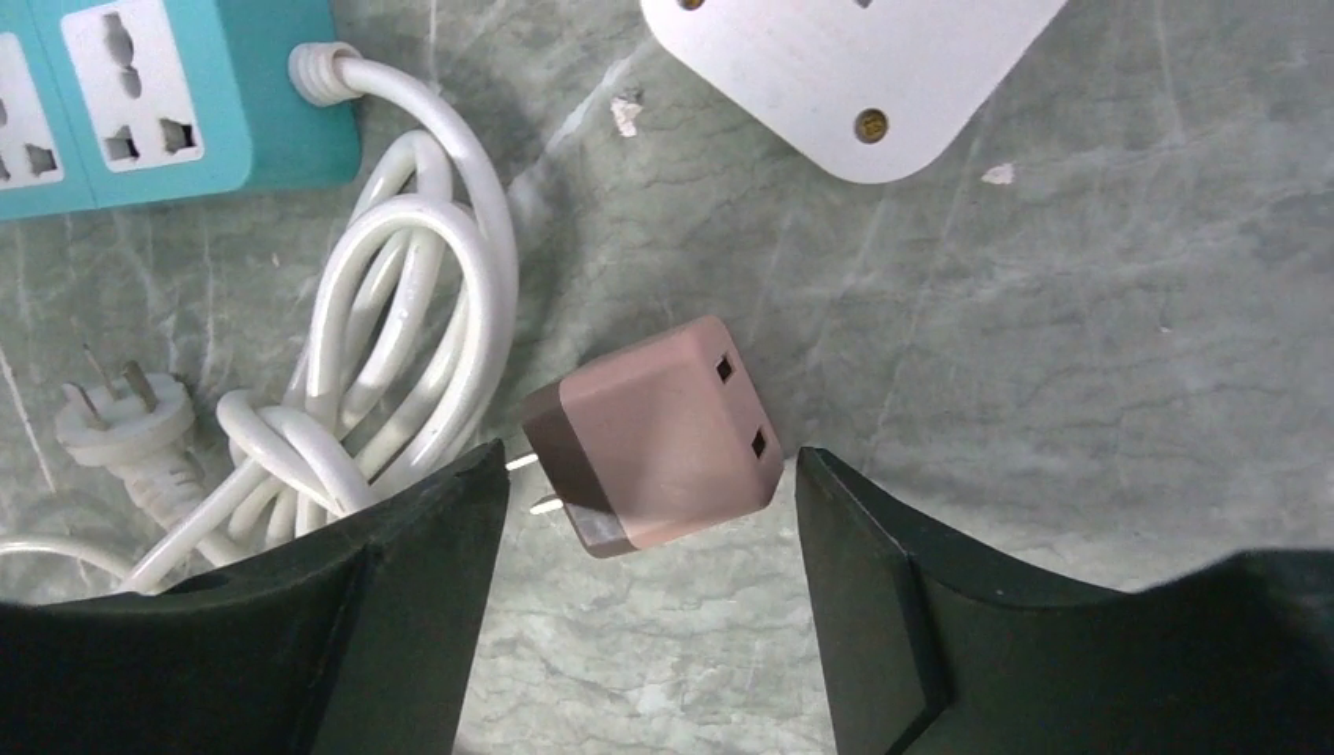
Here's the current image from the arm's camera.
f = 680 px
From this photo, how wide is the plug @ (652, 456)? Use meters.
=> 0.048
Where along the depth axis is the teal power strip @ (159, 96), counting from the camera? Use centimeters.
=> 14.8
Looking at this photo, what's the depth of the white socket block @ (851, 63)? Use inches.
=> 4.6
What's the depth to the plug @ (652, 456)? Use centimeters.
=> 13.8
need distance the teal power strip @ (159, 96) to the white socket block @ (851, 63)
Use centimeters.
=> 14.8
